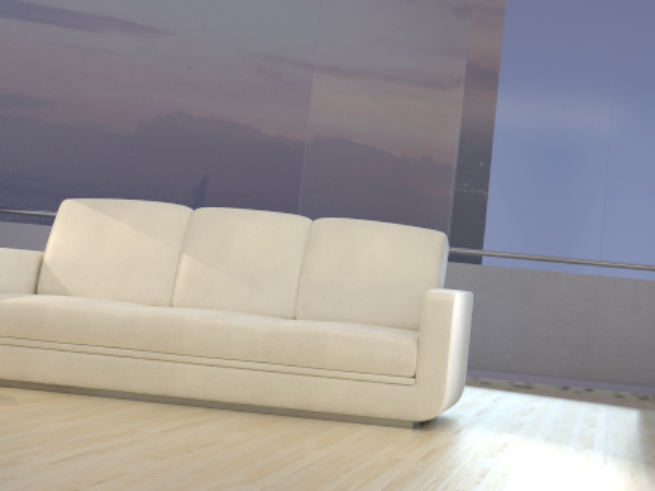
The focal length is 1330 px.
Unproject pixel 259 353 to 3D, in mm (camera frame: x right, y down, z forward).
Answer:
(-273, 438, 5581)

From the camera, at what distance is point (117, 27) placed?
13808 mm

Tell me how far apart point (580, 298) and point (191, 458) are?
4760mm

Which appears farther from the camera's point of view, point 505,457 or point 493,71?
point 493,71

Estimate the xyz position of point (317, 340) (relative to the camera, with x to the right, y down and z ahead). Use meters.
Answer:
(-0.03, 0.38, 5.53)

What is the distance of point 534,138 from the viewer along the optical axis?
28.0 feet

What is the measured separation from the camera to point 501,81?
8.60m

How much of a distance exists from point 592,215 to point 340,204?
1.65 meters

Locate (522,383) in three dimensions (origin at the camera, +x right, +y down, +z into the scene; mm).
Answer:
(1232, 876, 8452)

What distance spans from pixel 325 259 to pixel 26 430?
6.57 feet

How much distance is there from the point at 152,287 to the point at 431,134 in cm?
296

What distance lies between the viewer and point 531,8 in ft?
28.1

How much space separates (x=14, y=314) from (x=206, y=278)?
2.86 feet

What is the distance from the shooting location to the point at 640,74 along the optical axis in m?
8.41

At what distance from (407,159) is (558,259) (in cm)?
118

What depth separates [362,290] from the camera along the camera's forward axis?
607 cm

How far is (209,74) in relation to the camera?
46.9 ft

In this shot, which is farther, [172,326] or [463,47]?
[463,47]

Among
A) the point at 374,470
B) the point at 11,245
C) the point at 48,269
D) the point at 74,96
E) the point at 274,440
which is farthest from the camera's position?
the point at 74,96

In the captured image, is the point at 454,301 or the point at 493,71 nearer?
the point at 454,301

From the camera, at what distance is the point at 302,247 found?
20.5ft

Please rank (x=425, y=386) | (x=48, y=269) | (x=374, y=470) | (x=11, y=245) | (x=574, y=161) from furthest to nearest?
(x=11, y=245) → (x=574, y=161) → (x=48, y=269) → (x=425, y=386) → (x=374, y=470)

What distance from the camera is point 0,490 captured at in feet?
11.0
